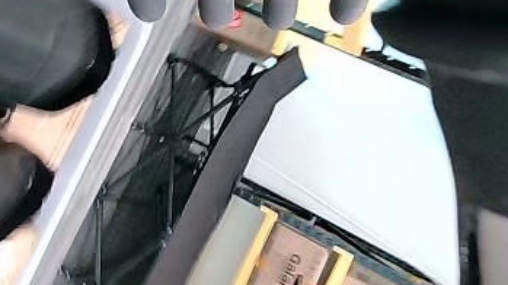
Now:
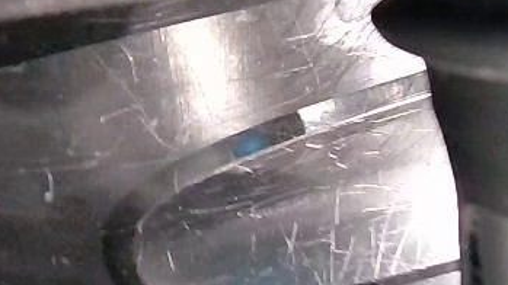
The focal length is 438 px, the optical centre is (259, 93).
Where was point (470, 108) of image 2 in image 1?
on the gripper
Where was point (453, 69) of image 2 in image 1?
on the gripper
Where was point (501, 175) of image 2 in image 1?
on the gripper
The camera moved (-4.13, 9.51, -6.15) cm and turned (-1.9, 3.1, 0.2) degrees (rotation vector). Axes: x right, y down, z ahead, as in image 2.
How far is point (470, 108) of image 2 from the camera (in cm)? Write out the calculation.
Match in image 1: it moves with the camera, so can't triangulate
Estimated depth ~ 7.1 cm
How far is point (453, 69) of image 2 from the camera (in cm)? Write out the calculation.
Match in image 1: it moves with the camera, so can't triangulate
Estimated depth ~ 6.8 cm
